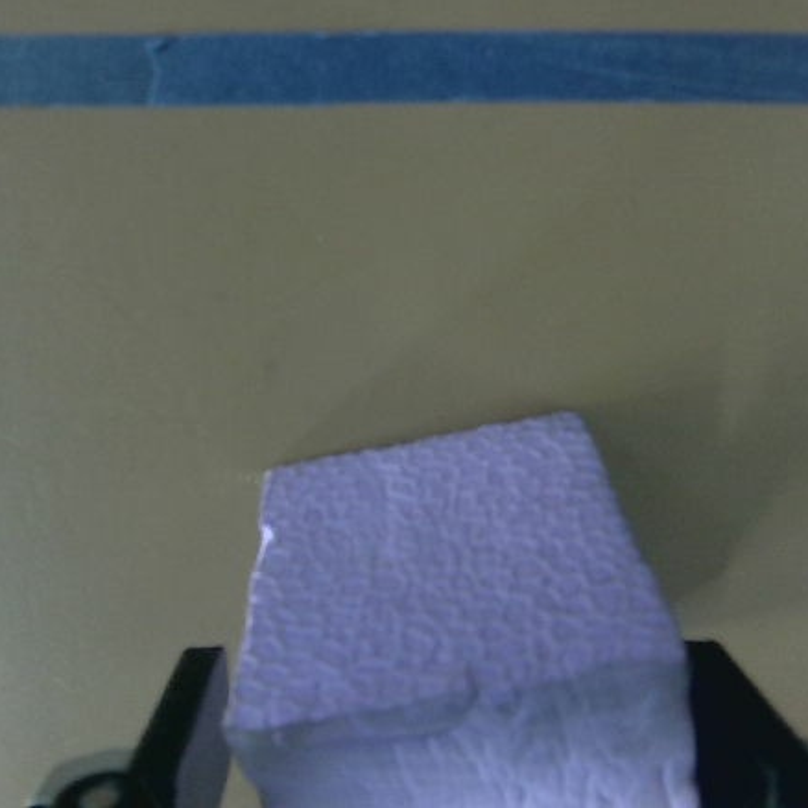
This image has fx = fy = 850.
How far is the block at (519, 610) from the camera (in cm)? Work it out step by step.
Real size ~ 6.3 cm
Edges: (248, 610), (668, 610)
Size in pixels = 668 - 248 = 420 px
Distance from the camera = focal length * real size / size in pixels = 850 * 6.3 / 420 = 12.8 cm
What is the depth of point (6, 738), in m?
0.191
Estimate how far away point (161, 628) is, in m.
0.176
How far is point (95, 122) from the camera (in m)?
0.127
